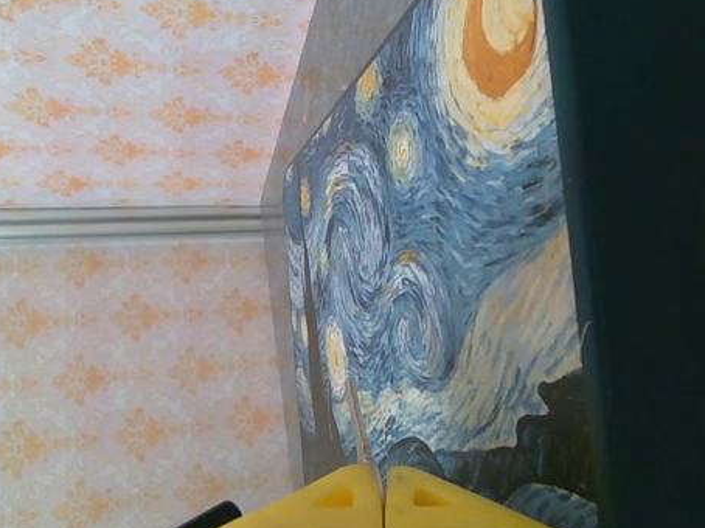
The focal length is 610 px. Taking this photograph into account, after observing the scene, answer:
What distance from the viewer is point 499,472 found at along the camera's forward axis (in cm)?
9.9

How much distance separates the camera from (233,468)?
720mm

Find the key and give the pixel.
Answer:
(357, 423)

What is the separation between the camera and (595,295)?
7.6 centimetres

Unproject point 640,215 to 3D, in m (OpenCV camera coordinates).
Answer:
(0.038, -0.007, 0.078)

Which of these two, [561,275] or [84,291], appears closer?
[561,275]

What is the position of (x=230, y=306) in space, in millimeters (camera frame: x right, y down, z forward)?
(-156, 55, 792)

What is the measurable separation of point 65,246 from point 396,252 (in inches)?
28.60

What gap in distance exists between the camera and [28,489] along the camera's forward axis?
66.2 centimetres

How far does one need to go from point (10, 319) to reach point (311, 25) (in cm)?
50.1

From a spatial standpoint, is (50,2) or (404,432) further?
(50,2)

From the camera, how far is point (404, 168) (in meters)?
0.130

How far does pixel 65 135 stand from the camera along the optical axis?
0.622 m

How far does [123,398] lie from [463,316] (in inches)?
27.20

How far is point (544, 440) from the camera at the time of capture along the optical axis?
87 millimetres

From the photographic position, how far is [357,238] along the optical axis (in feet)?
0.525

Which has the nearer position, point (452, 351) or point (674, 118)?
point (674, 118)

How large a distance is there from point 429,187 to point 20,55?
0.510m
